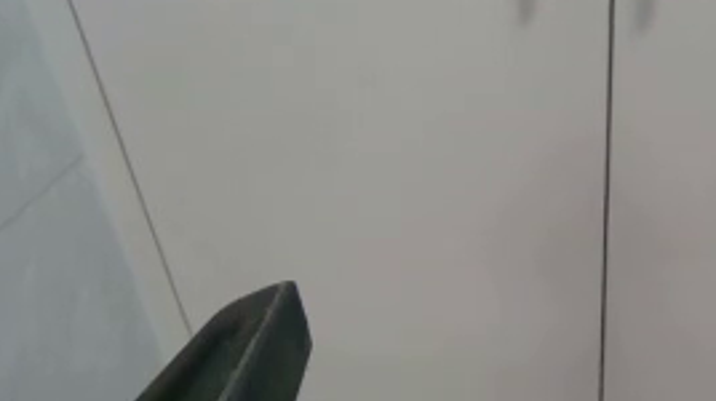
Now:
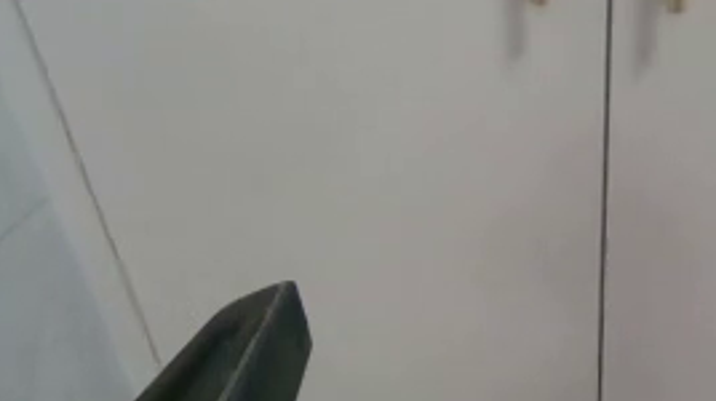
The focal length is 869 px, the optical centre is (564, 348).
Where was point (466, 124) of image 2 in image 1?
[478, 82]
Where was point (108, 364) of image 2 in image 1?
[137, 319]
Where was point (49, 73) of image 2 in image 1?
[88, 36]
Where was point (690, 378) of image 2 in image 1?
[689, 329]
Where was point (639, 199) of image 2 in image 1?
[641, 154]
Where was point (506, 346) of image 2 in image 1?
[515, 298]
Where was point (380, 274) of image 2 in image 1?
[397, 228]
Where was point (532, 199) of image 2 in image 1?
[541, 154]
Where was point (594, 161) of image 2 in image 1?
[598, 118]
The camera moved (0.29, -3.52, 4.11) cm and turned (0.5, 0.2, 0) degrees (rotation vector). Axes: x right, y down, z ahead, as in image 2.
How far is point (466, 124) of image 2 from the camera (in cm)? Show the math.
Same point in image 1: (478, 82)
Lens distortion: small
With the camera's turn undone = (478, 82) rotated by (-0.5, -0.2, 0) degrees = (475, 90)
Disparity in y = 90 − 124 = -34 px
Pixels from centre = 90 − 348 = -258 px
Depth = (focal length × move down − pixels from centre × move ahead) / disparity = (869 × (-3.52) − (-258) × 4.11) / (-34) = (-3058.88 − (-1060.38)) / (-34) = -1998.5 / (-34) = 58.8 cm
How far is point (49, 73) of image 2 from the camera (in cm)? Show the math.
Same point in image 1: (88, 36)
Lens distortion: small
With the camera's turn undone = (88, 36) rotated by (-0.5, -0.2, 0) degrees = (86, 44)
Disparity in x = 86 − 49 = 37 px
Pixels from centre = 86 − 564 = -478 px
Depth = (focal length × move right − pixels from centre × move ahead) / disparity = (869 × 0.29 − (-478) × 4.11) / 37 = (252.01 − (-1964.58)) / 37 = 2216.59 / 37 = 59.9 cm
